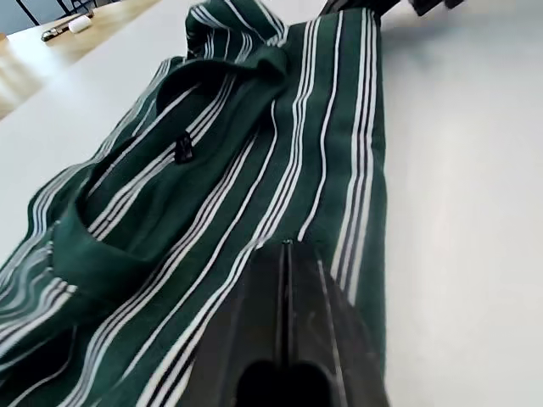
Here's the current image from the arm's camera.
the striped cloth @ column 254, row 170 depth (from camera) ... 150 mm
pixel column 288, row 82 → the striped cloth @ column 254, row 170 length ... 76 mm
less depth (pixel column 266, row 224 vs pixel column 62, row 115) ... Pixel column 266, row 224
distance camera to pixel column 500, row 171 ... 130 mm
